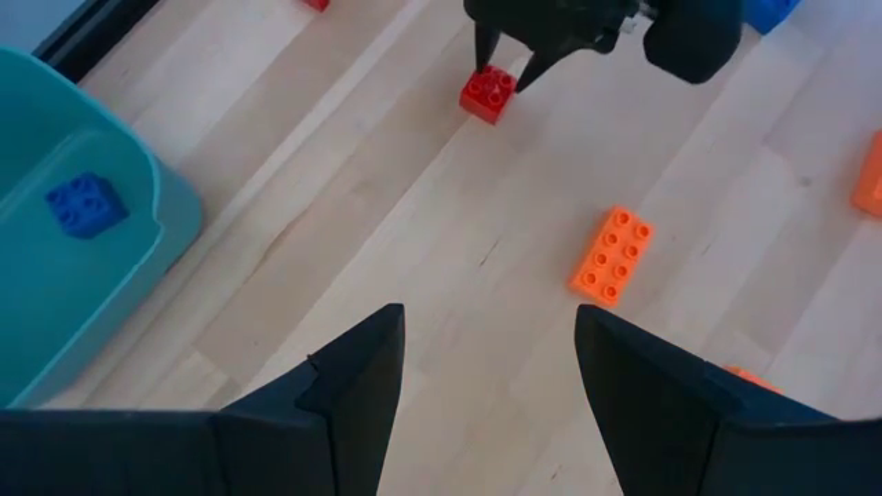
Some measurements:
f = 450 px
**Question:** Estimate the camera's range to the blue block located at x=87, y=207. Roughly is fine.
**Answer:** 11 inches

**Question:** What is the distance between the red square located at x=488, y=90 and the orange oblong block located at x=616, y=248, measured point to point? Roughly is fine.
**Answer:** 6 inches

